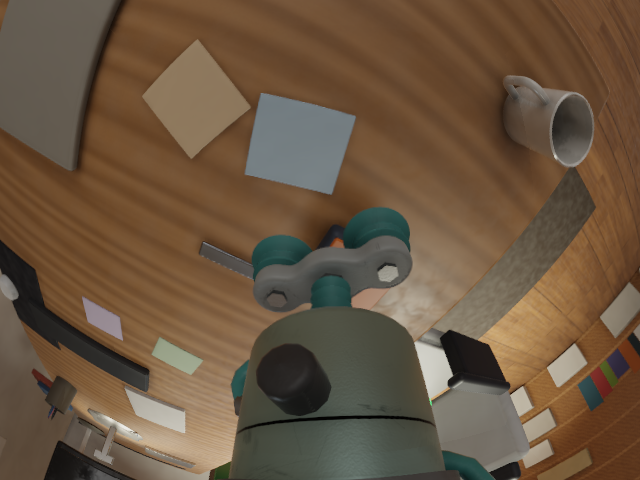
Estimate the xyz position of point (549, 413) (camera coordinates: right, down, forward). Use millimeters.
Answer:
(2395, 1810, 1729)

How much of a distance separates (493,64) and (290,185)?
0.993 ft

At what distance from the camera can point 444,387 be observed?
1078 mm

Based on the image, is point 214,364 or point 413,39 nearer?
point 413,39

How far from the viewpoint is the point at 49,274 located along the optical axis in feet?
1.362

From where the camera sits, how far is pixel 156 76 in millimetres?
249

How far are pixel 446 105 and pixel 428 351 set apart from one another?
88.6 centimetres

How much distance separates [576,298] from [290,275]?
263.2 centimetres

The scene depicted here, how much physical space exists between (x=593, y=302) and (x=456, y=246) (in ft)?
8.920

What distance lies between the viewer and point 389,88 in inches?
10.53

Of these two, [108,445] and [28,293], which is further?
[108,445]

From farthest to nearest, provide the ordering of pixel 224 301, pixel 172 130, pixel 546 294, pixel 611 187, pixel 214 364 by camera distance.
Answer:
pixel 546 294
pixel 611 187
pixel 214 364
pixel 224 301
pixel 172 130

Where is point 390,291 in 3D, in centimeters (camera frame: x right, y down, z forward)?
(11.2, 8.2, 42.0)

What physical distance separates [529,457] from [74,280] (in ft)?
12.172

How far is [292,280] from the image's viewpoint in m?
0.112

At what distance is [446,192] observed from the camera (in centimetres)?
33.2

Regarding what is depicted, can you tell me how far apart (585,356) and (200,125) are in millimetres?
3513

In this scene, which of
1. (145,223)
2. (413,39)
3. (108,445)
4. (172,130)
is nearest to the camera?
(413,39)

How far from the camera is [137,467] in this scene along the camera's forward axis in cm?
176.4

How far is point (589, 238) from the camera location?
1240 millimetres

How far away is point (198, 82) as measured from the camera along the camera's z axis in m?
0.256

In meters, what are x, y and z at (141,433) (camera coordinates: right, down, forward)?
(-0.970, 1.051, 1.003)

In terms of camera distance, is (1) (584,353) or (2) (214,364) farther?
(1) (584,353)
